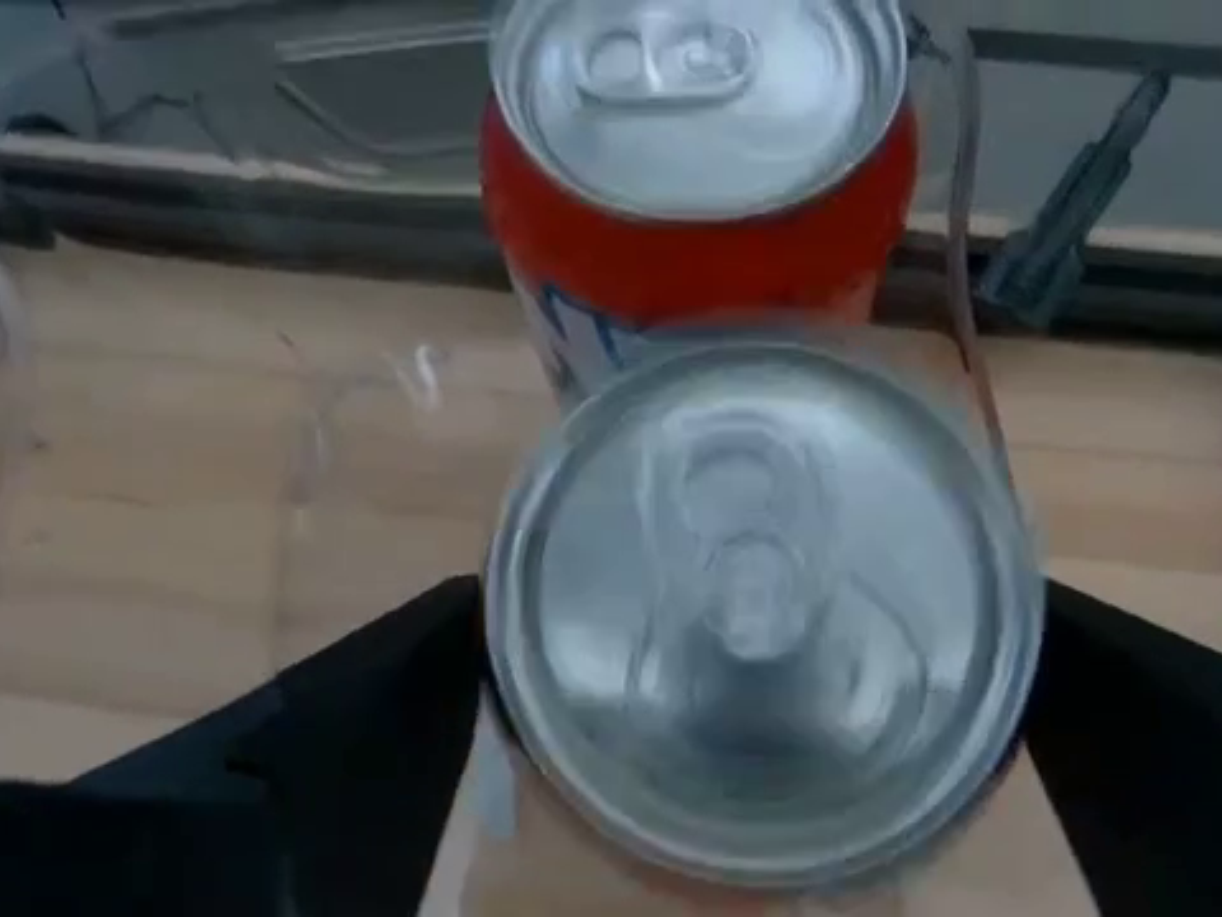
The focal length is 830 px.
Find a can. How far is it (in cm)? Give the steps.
Position in the image: (762, 584)
Endpoints: (495, 539), (1027, 687)
Size in pixels = √((1027 − 495)² + (687 − 539)²) = 552 px
Real size ≈ 5.6 cm
Distance = focal length × real size / size in pixels = 830 × 5.6 / 552 = 8.4 cm
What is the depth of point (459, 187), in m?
0.247
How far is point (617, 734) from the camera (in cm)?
8.3
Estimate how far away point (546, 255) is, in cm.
11.7
